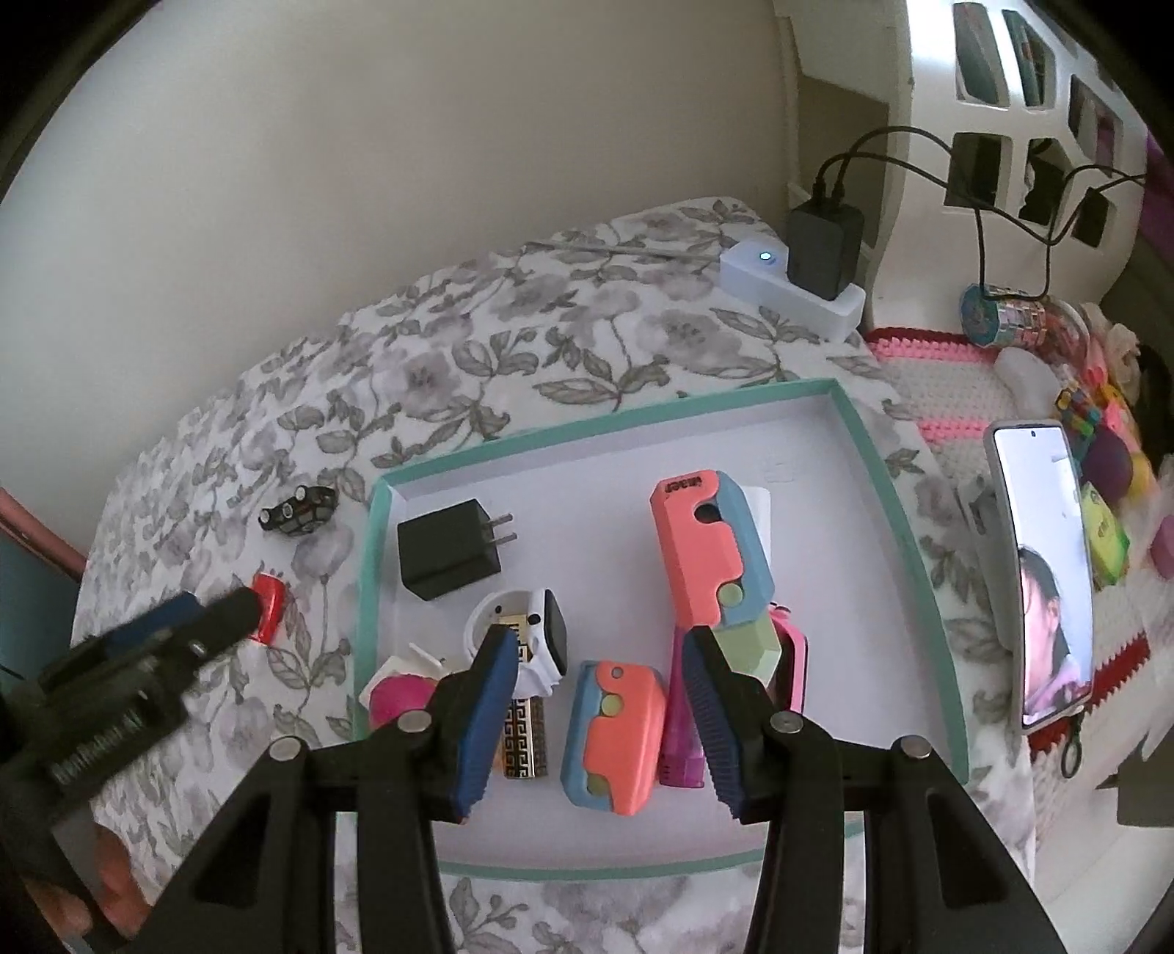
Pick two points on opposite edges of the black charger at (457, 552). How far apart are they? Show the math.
Real size ≈ 4.5 cm
Edges: (443, 509), (468, 585)
Size in pixels = √((468 - 443)² + (585 - 509)²) = 80 px
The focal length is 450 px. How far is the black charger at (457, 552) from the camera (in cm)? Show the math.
Depth = focal length × real size / size in pixels = 450 × 4.5 / 80 = 25.3 cm
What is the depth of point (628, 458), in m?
0.268
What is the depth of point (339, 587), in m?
0.277
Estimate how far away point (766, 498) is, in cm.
21.1
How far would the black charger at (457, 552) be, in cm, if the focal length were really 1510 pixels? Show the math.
Depth = focal length × real size / size in pixels = 1510 × 4.5 / 80 = 84.9 cm
